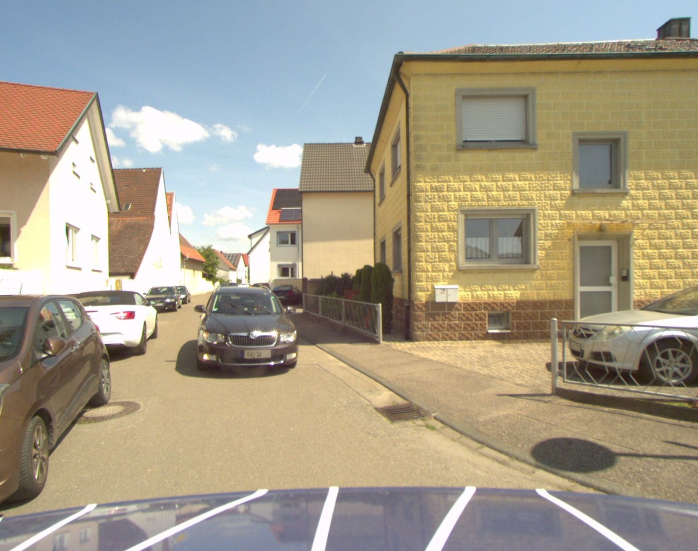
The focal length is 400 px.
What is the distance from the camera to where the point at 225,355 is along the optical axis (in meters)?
6.29

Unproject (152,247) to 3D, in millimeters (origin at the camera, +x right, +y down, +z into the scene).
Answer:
(-13357, -1908, 26966)

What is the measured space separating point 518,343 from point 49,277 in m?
12.4

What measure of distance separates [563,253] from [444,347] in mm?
3591

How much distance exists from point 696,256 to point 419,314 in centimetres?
671

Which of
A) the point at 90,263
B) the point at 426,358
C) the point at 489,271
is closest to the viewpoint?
the point at 426,358

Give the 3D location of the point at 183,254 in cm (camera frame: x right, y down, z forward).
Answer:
(-1920, -243, 4598)

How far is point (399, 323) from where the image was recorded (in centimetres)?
1181

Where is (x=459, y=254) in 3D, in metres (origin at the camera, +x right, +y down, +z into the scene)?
(2.60, -0.50, 9.70)

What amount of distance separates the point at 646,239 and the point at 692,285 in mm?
1558

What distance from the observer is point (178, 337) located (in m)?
12.4

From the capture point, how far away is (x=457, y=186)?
9693 millimetres

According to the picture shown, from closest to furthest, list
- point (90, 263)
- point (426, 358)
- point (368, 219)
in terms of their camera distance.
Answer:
point (426, 358) < point (90, 263) < point (368, 219)

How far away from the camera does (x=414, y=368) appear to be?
7.65 meters

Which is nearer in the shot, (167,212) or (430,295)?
(430,295)

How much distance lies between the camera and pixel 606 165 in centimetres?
1127

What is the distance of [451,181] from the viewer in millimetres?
9697

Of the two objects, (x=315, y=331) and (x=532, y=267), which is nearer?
(x=532, y=267)

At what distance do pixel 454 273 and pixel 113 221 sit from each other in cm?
2652

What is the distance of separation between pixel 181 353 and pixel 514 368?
7380 mm

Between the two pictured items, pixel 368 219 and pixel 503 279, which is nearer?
pixel 503 279

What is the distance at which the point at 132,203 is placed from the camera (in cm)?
2925

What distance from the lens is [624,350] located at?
567cm
